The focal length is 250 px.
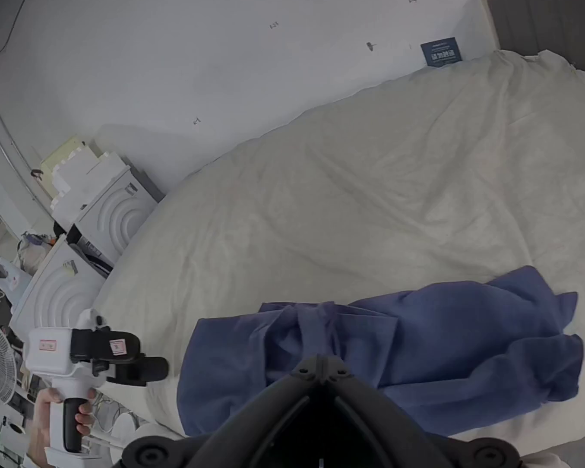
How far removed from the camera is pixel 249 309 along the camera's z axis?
324 mm

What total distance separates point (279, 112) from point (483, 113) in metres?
1.00

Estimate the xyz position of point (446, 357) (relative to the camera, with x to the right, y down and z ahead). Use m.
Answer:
(0.109, 0.089, 0.137)

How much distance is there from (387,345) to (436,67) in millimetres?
1162

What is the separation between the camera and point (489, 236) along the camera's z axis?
0.641 feet

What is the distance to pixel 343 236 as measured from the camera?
1.057ft

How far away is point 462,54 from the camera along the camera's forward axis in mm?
738

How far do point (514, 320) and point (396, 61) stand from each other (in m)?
1.17

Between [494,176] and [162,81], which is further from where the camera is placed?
[162,81]

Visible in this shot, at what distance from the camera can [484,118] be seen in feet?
1.07

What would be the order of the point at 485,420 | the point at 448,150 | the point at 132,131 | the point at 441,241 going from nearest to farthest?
the point at 485,420 < the point at 441,241 < the point at 448,150 < the point at 132,131

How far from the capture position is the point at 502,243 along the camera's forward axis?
0.599ft

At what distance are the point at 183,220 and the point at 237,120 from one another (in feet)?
2.35

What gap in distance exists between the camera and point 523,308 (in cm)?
11.9

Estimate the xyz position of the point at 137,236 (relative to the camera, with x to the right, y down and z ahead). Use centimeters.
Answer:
(-81.6, 0.1, 113.7)

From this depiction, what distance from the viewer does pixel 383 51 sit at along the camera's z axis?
2.793ft

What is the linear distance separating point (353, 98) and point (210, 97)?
2.505 feet

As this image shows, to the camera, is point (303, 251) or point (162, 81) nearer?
point (303, 251)

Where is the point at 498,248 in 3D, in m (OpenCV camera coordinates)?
(0.201, 0.012, 0.182)

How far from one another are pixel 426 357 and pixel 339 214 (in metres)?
0.25

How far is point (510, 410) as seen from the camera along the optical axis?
0.290 ft

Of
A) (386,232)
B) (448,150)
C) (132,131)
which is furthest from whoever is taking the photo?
(132,131)

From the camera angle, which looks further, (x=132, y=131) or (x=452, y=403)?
(x=132, y=131)
